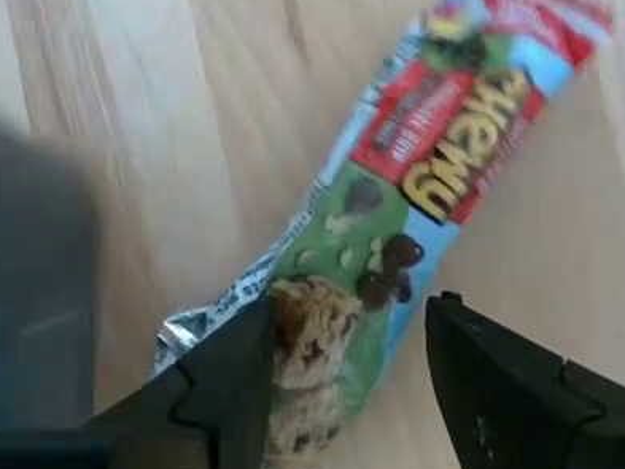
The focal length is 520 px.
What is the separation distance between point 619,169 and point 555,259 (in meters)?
0.027

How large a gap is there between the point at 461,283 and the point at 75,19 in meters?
0.117

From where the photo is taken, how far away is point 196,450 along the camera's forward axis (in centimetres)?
5.4

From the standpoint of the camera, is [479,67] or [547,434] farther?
[479,67]

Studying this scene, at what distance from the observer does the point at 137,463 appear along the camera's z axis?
0.040 meters

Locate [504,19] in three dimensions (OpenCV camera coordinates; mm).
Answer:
(41, -45, 108)

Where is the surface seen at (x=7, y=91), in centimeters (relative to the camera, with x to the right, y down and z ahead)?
(-7.7, -3.6, 12.6)

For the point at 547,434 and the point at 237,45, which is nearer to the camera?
the point at 547,434

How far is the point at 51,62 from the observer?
127mm

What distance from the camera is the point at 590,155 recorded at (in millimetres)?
125

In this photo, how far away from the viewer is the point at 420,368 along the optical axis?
12.6cm

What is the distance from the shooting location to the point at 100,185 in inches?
4.95

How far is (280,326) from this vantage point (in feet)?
0.334

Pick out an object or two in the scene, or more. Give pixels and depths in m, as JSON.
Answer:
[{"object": "red-multicolour granola bar", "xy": [423, 204], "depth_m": 0.106}]

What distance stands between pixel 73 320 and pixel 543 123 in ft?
0.408

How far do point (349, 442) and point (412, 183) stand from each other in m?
0.065

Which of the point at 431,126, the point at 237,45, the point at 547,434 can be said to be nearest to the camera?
the point at 547,434

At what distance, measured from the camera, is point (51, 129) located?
126 mm
